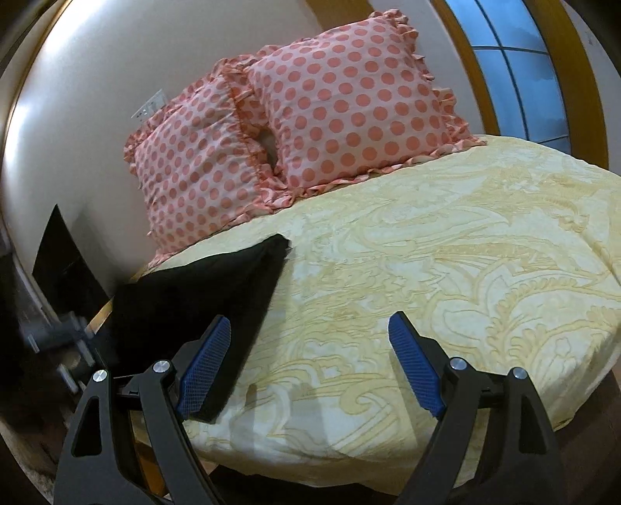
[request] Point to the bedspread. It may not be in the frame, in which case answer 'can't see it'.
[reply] (446, 272)
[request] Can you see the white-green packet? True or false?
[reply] False
